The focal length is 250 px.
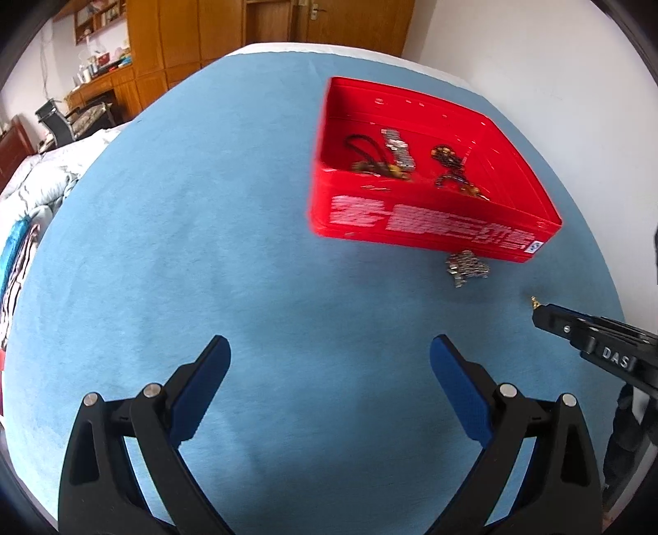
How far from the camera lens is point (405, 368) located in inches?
6.28

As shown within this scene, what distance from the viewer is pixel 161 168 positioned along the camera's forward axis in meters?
0.237

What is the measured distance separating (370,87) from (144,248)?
0.325 m

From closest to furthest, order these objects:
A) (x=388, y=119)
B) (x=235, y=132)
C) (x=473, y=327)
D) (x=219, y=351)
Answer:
(x=219, y=351) → (x=473, y=327) → (x=235, y=132) → (x=388, y=119)

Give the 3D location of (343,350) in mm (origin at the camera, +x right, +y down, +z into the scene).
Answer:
(10, 52, 162)

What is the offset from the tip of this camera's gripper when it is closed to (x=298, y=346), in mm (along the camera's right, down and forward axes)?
(-19, 14, 29)

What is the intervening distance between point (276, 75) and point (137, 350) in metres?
0.556

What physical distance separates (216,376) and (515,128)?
90.7 cm

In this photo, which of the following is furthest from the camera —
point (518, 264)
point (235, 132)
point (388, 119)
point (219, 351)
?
point (388, 119)

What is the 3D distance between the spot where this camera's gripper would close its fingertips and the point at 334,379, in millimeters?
40

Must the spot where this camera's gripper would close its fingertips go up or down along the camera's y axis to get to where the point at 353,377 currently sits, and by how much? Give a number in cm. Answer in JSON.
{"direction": "down", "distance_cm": 3.4}

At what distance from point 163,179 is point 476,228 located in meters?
0.320

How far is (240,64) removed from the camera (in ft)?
1.590

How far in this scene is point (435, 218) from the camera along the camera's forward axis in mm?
175

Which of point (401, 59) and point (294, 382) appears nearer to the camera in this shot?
point (294, 382)

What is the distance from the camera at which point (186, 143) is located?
0.868ft

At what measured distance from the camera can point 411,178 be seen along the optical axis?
0.260 m

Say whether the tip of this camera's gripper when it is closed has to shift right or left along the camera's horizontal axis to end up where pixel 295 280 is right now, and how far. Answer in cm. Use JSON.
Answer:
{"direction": "left", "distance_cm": 2.5}

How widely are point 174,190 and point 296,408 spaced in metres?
0.235

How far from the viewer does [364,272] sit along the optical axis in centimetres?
19.6

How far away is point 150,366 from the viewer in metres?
0.135

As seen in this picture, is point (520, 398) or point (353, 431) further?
point (353, 431)

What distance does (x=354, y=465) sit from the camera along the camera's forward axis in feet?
0.401

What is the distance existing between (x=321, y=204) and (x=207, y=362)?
126 mm

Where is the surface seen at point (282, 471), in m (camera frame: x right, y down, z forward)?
(-0.028, 0.122, 0.116)

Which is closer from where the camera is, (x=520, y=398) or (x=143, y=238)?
(x=520, y=398)

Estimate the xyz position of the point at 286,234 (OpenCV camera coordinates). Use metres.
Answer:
(-0.035, -0.030, 0.204)
